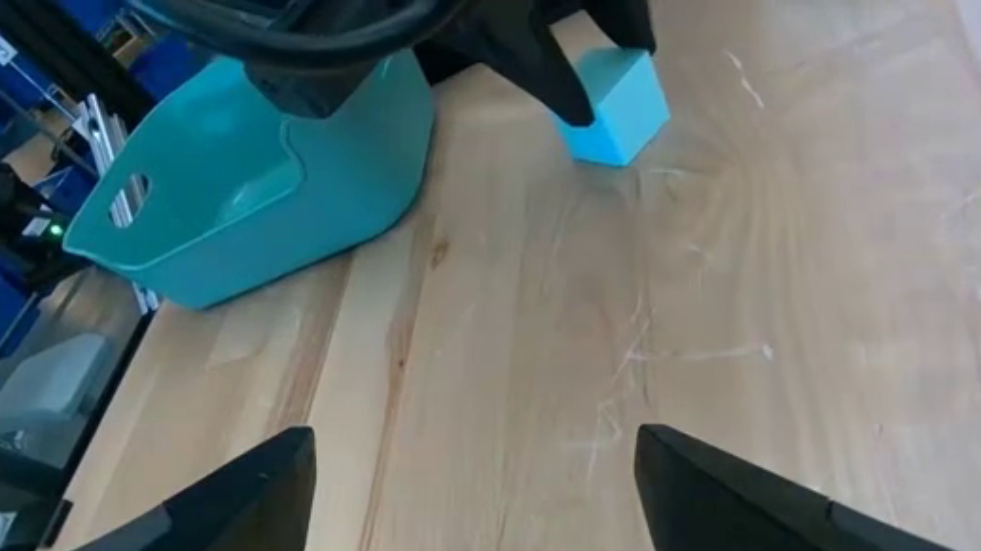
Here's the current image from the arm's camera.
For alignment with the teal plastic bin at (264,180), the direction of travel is left.
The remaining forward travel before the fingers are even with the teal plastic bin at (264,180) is 34.4 centimetres.
